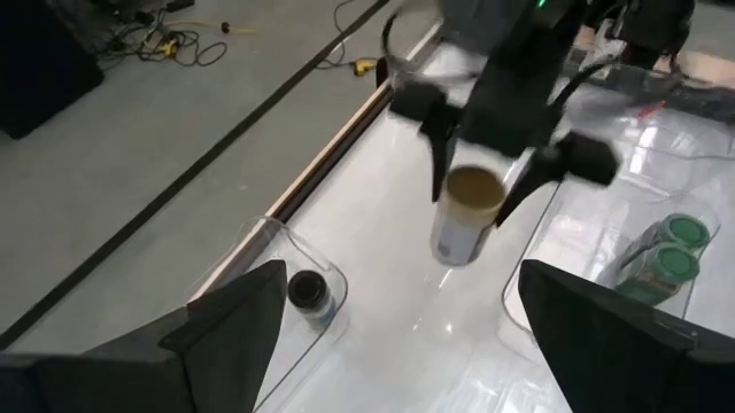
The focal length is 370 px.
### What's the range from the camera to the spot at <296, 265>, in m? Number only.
0.544

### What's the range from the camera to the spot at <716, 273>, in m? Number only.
0.486

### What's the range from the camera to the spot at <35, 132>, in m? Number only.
2.004

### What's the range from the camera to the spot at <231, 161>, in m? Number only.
1.788

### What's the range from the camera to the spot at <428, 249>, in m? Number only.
0.541

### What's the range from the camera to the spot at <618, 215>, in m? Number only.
0.545

